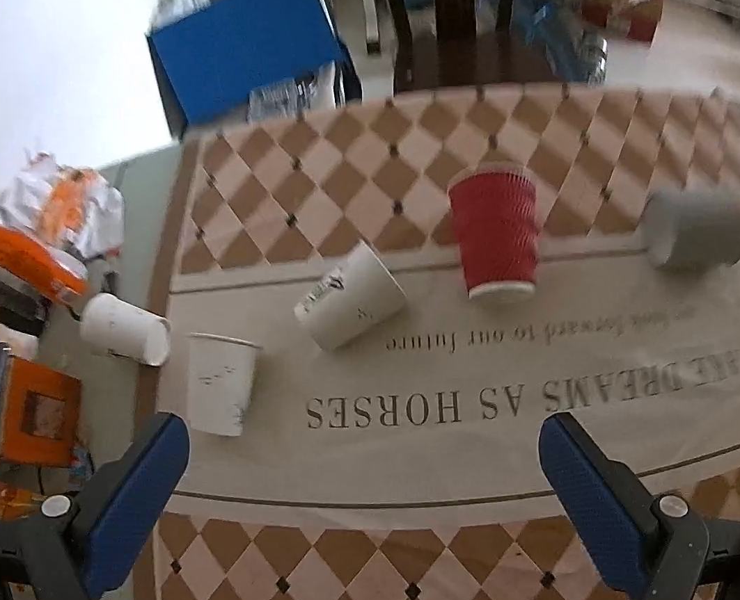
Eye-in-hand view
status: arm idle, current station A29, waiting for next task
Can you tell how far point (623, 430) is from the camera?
348 millimeters
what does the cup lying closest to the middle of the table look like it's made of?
paper
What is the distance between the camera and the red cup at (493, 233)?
367 millimeters
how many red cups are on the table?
one
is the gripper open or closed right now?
open
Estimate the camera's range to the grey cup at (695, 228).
326 millimeters
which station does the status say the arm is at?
A29
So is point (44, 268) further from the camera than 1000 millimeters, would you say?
No
